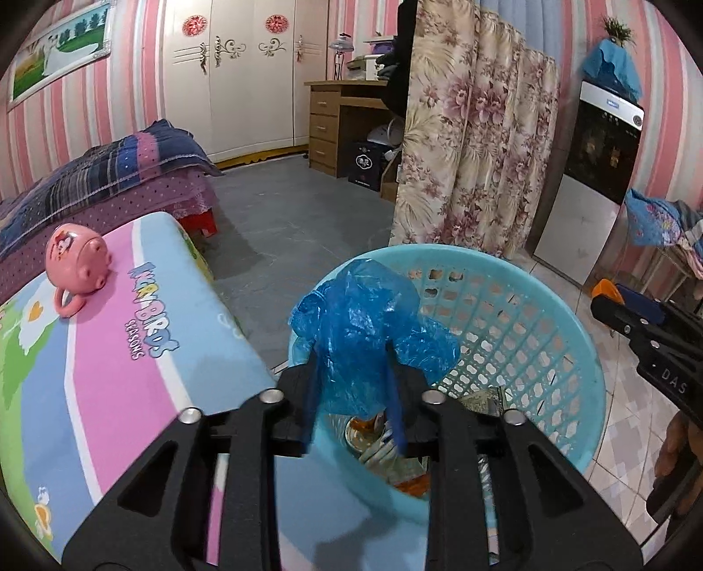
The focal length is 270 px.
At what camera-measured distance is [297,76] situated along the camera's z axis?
2006mm

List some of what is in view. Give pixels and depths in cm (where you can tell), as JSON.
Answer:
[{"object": "light blue perforated basket", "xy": [548, 316], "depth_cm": 21.4}, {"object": "colourful cartoon cloth", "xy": [110, 351]}, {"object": "wooden desk", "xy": [338, 118], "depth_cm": 162.9}, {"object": "crumpled blue plastic bag", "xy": [364, 325], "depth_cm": 11.0}, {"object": "pink pig toy", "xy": [76, 268]}]

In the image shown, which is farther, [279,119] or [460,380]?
[279,119]

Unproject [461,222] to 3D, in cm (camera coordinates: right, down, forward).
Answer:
(32.9, -17.0, 75.8)

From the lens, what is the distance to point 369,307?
11.6 cm

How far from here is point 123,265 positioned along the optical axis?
0.761ft

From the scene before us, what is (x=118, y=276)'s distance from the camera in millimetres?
219

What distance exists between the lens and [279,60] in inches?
70.73

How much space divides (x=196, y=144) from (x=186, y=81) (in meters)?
1.375

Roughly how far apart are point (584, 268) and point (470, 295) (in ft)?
4.141

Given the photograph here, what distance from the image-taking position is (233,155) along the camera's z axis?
6.856 ft

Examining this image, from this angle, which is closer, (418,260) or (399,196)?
(418,260)

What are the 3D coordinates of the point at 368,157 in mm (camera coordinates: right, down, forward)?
(112, -811, 1686)

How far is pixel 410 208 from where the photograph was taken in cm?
67.6

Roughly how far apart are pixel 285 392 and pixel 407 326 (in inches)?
2.34

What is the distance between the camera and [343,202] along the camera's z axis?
5.170 ft

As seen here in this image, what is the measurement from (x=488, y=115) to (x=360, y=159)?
128.2 centimetres

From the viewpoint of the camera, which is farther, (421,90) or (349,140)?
(349,140)
